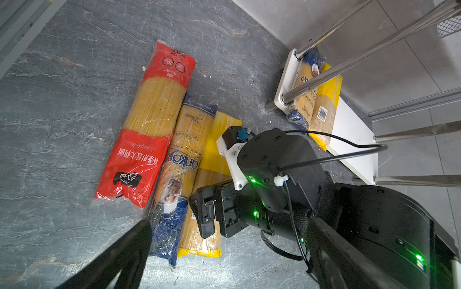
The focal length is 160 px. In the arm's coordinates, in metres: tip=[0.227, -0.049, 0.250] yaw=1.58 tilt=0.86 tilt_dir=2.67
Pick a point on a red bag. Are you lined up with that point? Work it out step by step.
Red bag: at (149, 120)
Spot straight below the gripper: (170, 201)
Offset right in the picture ≈ -0.045 m
Offset up in the picture ≈ 0.127 m
Picture right, in the arm's axes = (cos(yaw), sin(yaw)) = (cos(1.58), sin(1.58)) = (-0.009, 1.000)
Picture up, in the arm's axes = (-sin(yaw), cos(yaw)) = (-1.000, -0.009)
Move = offset right × picture right + offset up × picture up = -0.045 × (-0.009, 1.000) + 0.127 × (-1.000, -0.009) = (-0.127, -0.046) m
New position = tip + move = (0.227, -0.049) + (-0.127, -0.046) = (0.100, -0.095) m
Distance to move = √((-0.127)² + (-0.046)²) = 0.135 m
Lined up (within 0.02 m)? 0.135 ≥ 0.02, so no
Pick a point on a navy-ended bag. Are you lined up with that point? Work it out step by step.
Navy-ended bag: at (184, 155)
Spot straight below the gripper: (170, 201)
Offset right in the picture ≈ 0.019 m
Offset up in the picture ≈ 0.075 m
Picture right, in the arm's axes = (cos(yaw), sin(yaw)) = (cos(1.58), sin(1.58)) = (-0.009, 1.000)
Picture up, in the arm's axes = (-sin(yaw), cos(yaw)) = (-1.000, -0.009)
Move = offset right × picture right + offset up × picture up = 0.019 × (-0.009, 1.000) + 0.075 × (-1.000, -0.009) = (-0.075, 0.018) m
New position = tip + move = (0.227, -0.049) + (-0.075, 0.018) = (0.152, -0.031) m
Distance to move = √((-0.075)² + 0.018²) = 0.077 m
Lined up (within 0.02 m)? 0.077 ≥ 0.02, so no
